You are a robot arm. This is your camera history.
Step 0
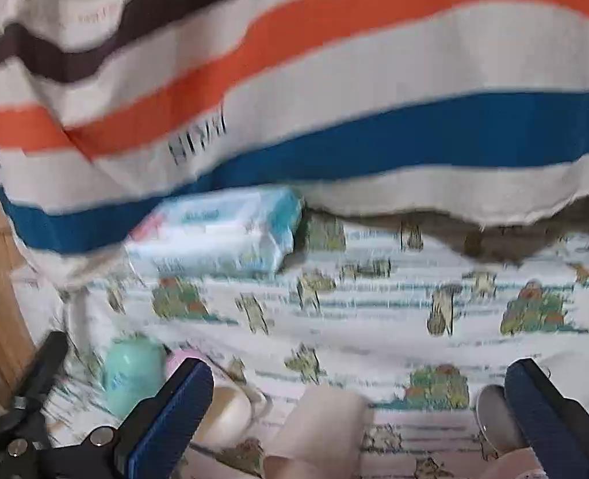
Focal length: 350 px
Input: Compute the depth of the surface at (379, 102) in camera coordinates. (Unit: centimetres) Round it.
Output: ~31 cm
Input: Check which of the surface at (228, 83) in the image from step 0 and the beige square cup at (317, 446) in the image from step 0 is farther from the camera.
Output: the surface at (228, 83) in the image from step 0
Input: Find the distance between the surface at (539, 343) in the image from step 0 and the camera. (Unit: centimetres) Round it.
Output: ~30 cm
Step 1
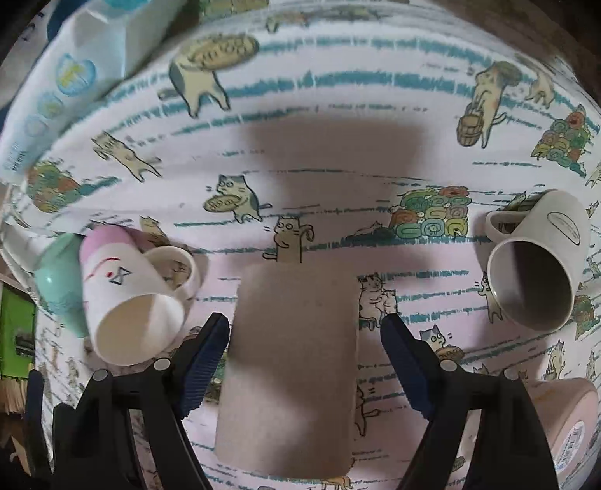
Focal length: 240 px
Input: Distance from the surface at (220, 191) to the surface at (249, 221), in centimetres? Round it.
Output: ~4 cm
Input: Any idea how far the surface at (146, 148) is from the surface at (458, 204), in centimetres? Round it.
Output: ~22 cm
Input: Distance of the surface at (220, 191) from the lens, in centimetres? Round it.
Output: ~15 cm
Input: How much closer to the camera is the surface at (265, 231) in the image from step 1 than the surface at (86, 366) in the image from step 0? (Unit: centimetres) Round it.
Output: 28 cm
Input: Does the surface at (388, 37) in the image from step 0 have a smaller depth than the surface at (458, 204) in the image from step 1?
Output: no
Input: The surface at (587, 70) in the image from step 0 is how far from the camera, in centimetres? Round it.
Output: ~21 cm
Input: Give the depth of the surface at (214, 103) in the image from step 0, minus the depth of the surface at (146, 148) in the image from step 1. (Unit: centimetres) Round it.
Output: 31 cm
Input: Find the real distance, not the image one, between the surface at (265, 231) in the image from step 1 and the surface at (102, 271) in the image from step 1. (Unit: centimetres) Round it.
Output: ~13 cm
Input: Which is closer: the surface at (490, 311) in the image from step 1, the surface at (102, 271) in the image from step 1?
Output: the surface at (102, 271) in the image from step 1
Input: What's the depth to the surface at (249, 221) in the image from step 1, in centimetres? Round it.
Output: ~18 cm
